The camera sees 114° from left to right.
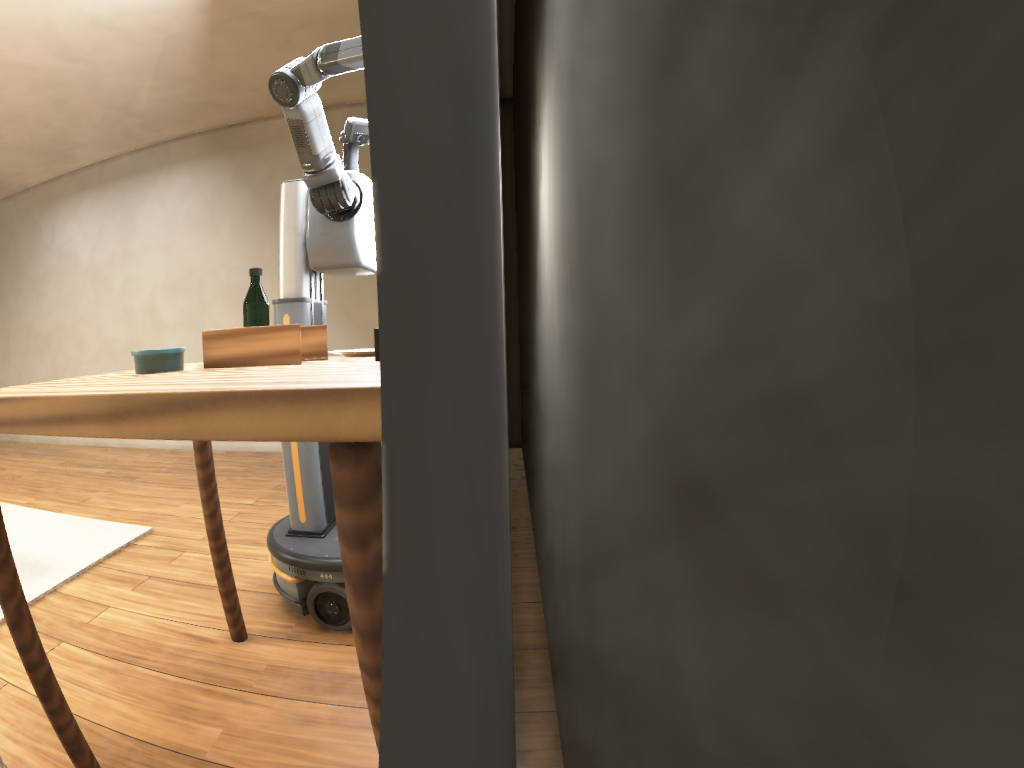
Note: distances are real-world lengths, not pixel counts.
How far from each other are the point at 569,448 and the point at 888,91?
741 millimetres

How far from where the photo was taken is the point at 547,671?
1230 mm

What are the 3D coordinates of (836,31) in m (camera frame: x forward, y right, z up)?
(0.100, 0.092, 0.100)

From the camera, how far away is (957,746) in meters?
0.06

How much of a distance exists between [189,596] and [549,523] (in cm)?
136.7

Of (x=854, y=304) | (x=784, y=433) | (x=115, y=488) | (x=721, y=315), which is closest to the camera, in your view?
(x=854, y=304)

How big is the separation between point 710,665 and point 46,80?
4.38 metres

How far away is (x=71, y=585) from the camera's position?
55.05 inches

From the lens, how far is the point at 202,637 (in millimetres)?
1271

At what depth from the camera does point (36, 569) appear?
141.3 centimetres

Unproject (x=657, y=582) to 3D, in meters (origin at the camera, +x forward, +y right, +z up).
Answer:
(0.312, 0.096, -0.131)

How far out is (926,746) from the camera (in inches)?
2.75

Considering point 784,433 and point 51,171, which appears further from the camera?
point 51,171

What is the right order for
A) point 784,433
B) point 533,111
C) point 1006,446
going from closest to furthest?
point 1006,446 → point 784,433 → point 533,111

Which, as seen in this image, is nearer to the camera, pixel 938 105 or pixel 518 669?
pixel 938 105

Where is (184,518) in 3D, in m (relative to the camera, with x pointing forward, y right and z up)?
(2.280, -1.740, -0.715)

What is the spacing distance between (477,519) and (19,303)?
658.3 centimetres

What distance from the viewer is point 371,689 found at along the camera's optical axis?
498 millimetres

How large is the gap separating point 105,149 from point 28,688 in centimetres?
472.9

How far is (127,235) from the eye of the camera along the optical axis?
370.3 cm

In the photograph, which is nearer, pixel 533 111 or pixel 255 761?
pixel 255 761

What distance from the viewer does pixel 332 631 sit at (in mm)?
1406

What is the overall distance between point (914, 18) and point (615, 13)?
0.35 meters
